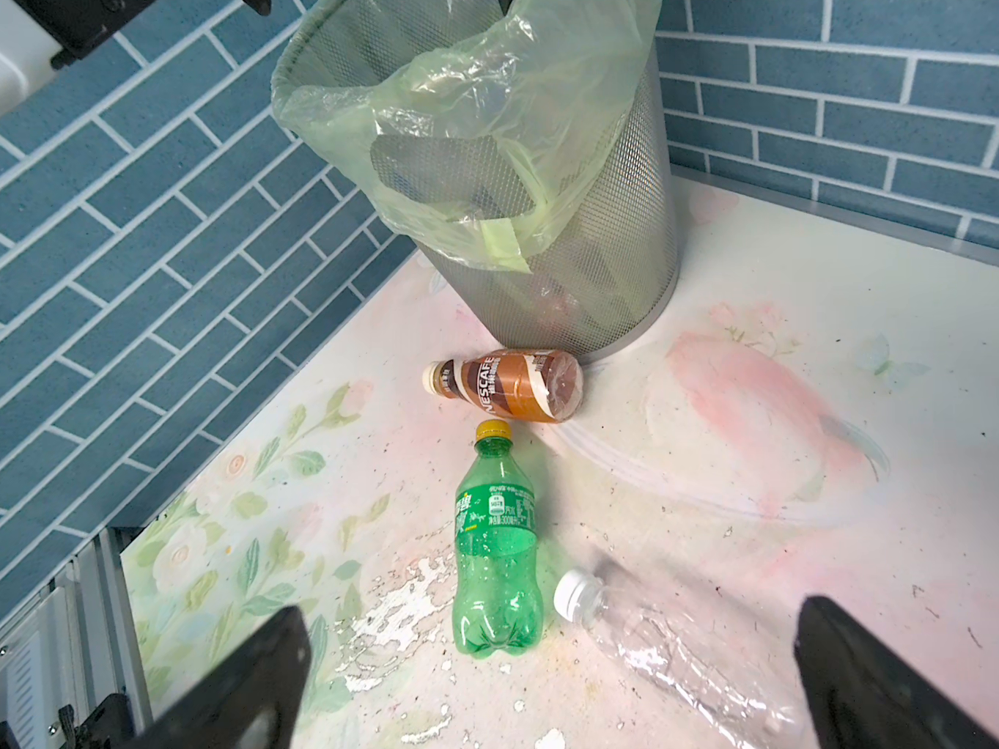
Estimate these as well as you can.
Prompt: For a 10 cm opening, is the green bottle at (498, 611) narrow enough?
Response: yes

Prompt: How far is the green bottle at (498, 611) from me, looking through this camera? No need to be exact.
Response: 33 cm

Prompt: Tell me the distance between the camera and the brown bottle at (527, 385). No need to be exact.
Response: 41 cm

